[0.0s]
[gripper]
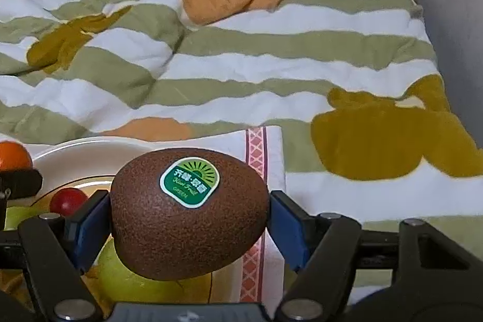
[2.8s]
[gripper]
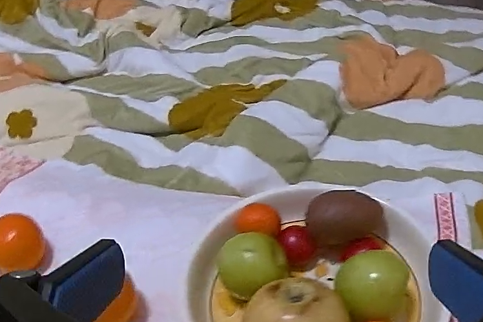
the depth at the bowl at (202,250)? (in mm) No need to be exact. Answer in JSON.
{"result_mm": 369}

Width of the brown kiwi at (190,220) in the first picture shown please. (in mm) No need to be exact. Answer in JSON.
{"result_mm": 52}

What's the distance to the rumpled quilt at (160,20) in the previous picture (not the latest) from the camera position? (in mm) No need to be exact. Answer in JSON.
{"result_mm": 693}

